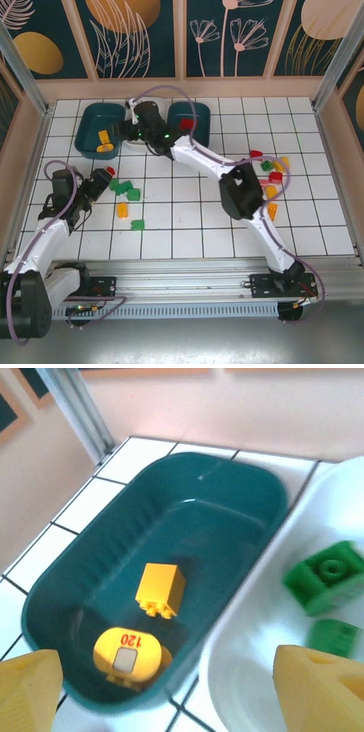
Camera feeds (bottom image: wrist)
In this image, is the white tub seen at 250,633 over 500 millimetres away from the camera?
No

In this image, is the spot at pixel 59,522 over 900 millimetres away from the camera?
No

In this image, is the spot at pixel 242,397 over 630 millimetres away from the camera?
No

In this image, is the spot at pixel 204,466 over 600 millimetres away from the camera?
No

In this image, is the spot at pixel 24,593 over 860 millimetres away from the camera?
No

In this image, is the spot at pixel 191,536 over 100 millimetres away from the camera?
Yes

